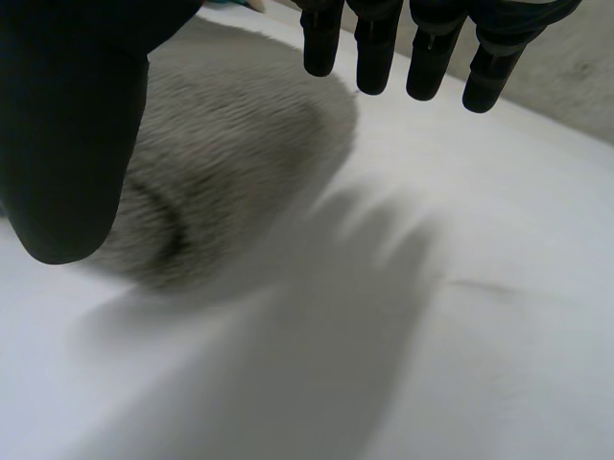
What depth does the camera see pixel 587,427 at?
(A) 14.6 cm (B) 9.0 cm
(A) 14.6 cm
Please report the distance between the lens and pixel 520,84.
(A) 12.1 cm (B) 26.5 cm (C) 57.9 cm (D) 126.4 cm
(C) 57.9 cm
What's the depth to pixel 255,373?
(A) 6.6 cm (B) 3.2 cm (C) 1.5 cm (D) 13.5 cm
(D) 13.5 cm
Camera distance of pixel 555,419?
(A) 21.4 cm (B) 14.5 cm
(B) 14.5 cm
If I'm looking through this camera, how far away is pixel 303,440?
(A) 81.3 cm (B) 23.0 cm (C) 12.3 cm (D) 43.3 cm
(C) 12.3 cm
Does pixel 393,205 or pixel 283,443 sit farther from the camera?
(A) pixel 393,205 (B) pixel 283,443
(A) pixel 393,205
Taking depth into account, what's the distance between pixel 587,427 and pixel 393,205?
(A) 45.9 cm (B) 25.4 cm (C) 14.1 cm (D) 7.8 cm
(C) 14.1 cm
